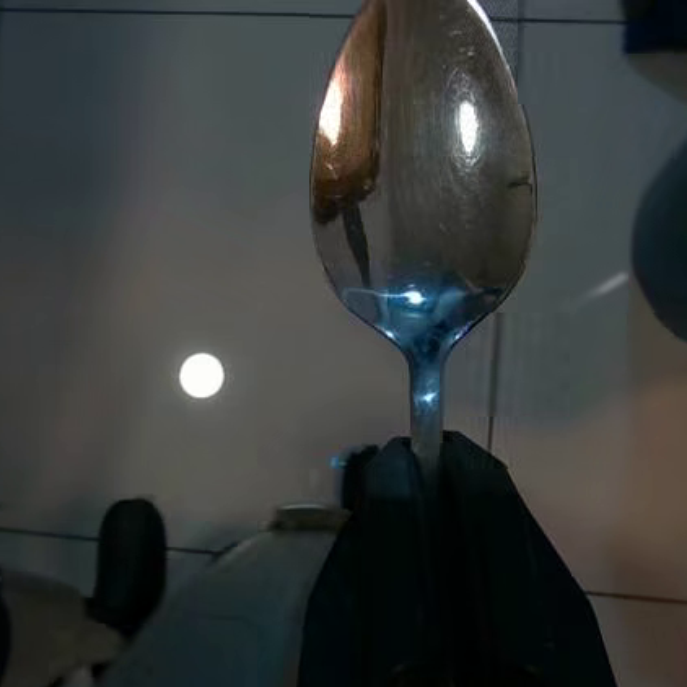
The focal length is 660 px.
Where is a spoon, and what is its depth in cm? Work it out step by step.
Position in the image: (420, 197)
Opposite edges: (313, 233), (533, 233)
Apparent span = 533 - 313 = 220 px
Real span ≈ 3.9 cm
Depth = focal length * real span / apparent span = 660 * 3.9 / 220 = 11.7 cm
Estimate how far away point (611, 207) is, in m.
0.615
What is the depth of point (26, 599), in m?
0.423
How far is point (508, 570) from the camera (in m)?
0.071
